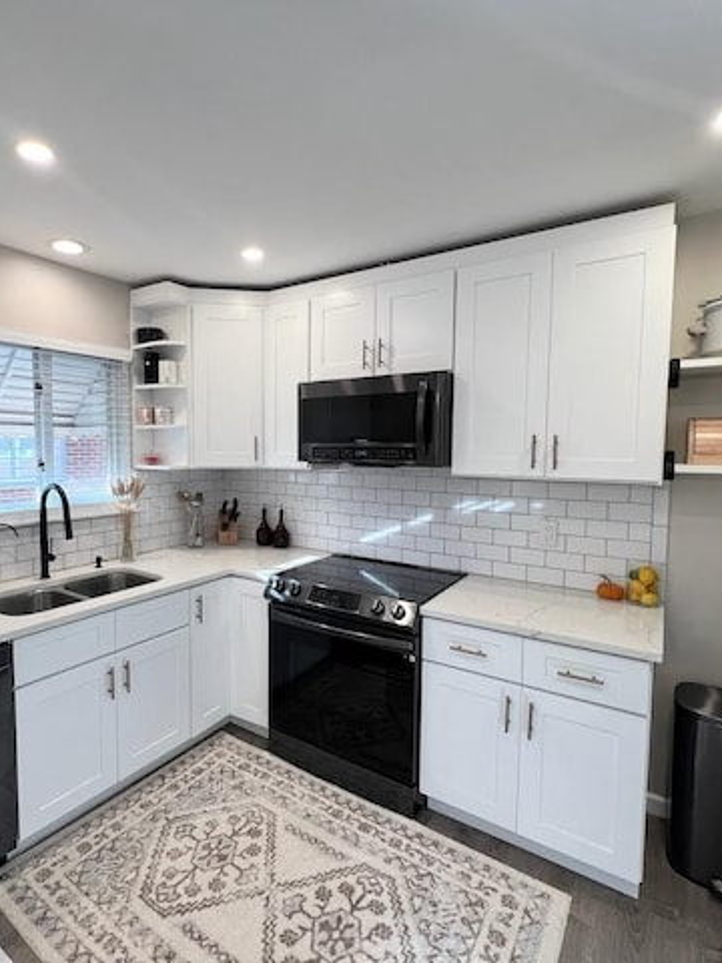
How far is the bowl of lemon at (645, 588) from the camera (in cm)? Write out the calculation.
Edge pixels: (643, 564), (644, 606)
Actual span ≈ 17.7 cm
Apparent span = √((644 − 643)² + (606 − 564)²) = 42 px
Focal length ≈ 540 px
Distance from the camera = focal length × actual span / apparent span = 540 × 17.7 / 42 = 227.6 cm
